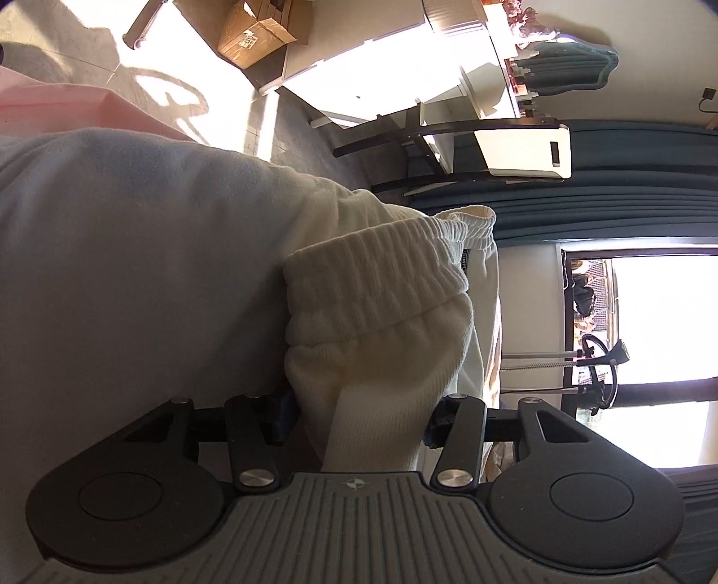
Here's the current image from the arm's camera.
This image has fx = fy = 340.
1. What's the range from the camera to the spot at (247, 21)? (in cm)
about 66.9cm
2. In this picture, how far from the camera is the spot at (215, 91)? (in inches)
about 30.5in
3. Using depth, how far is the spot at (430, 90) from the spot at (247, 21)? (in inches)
about 23.5in
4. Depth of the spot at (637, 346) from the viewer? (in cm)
about 140.5cm
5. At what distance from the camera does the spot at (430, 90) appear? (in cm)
about 88.9cm
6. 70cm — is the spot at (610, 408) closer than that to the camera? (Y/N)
N
